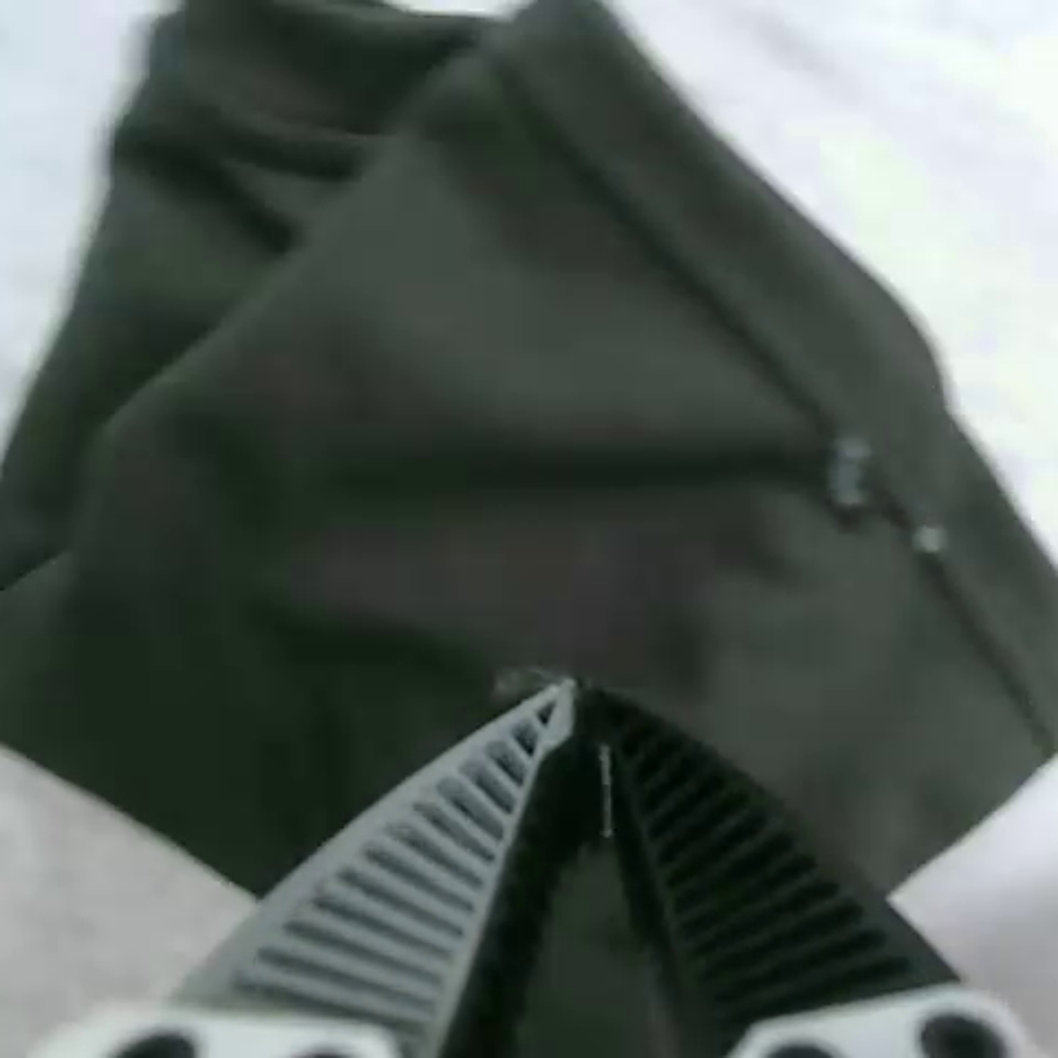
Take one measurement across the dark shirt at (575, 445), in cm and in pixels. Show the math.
Actual span ~ 17.8 cm
Endpoints: (9, 445), (970, 445)
Span in pixels = 970 - 9 = 961 px
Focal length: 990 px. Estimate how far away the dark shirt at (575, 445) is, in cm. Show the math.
Depth = focal length * actual span / span in pixels = 990 * 17.8 / 961 = 18.3 cm
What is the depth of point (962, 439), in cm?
18.0
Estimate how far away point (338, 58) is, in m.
0.162
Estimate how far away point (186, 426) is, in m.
0.174
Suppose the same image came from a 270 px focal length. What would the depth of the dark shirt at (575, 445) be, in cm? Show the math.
Depth = focal length * actual span / span in pixels = 270 * 17.8 / 961 = 5.0 cm
